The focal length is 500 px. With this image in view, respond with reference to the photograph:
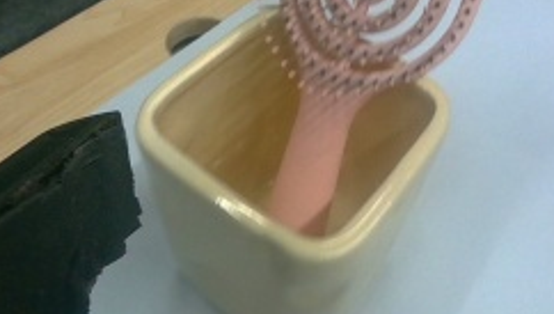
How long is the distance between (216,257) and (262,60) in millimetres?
77

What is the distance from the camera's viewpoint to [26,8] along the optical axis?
1.28m

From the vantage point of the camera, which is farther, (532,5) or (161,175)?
(532,5)

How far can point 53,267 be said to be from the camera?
0.07m

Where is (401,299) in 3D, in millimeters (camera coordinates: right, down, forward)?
(60, 68, 239)

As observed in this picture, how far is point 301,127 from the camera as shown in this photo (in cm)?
17.7

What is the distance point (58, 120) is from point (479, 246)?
25.8cm

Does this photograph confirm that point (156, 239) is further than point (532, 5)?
No

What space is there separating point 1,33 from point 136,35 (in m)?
1.05

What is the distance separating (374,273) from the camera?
0.807 ft

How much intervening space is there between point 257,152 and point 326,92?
0.08 meters

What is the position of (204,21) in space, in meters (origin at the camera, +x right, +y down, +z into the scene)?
(-0.053, -0.102, 0.373)

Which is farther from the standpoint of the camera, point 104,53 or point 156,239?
point 104,53

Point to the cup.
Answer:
[289,228]

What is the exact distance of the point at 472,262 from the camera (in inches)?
9.83

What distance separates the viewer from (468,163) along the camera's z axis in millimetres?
283

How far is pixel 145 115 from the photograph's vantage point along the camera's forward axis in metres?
0.16

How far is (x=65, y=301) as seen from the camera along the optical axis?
0.249 feet
